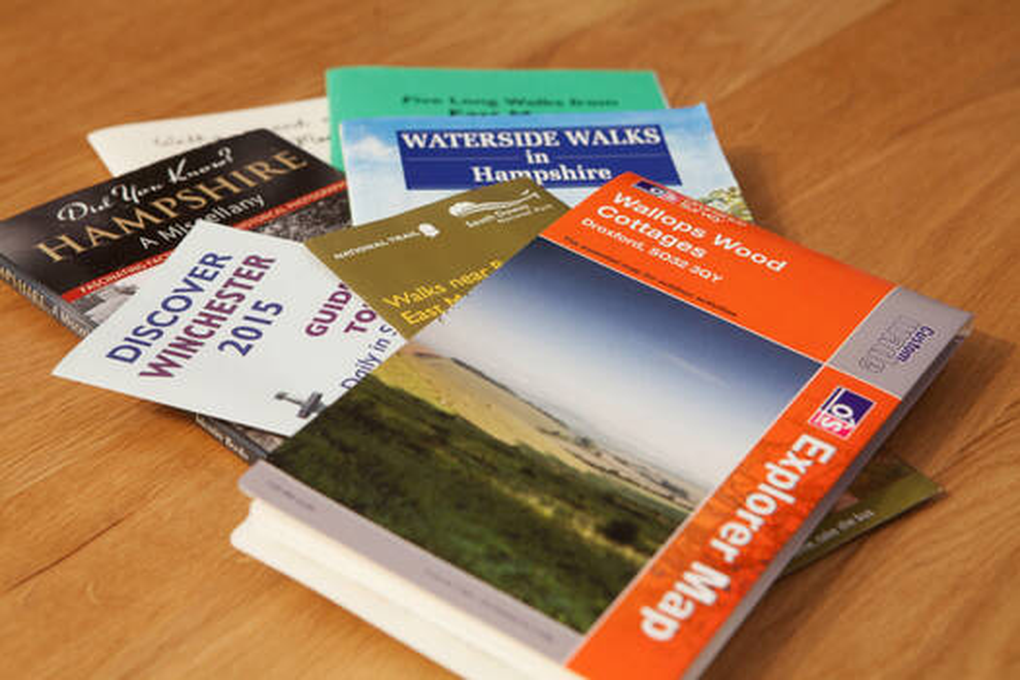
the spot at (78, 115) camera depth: 26.7 inches.
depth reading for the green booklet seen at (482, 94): 27.5 inches.
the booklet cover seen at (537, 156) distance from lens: 25.3 inches.
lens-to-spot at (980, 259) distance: 24.5 inches.
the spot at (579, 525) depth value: 19.1 inches.
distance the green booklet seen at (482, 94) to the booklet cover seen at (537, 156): 2.7 inches.
